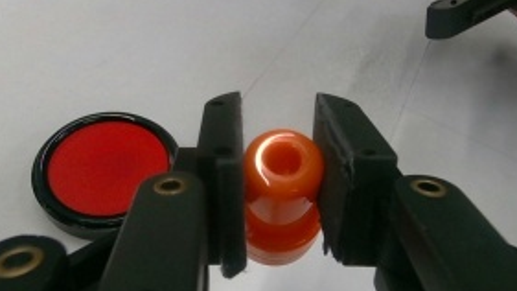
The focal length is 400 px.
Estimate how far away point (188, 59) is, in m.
0.260
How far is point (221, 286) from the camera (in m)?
0.172
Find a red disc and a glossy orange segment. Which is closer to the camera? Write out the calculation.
Red disc: at (111, 153), depth ~ 19.2 cm
Glossy orange segment: at (284, 161), depth ~ 10.3 cm
Comparison: 10.3 < 19.2
Closer to the camera: glossy orange segment
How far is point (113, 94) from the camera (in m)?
0.231
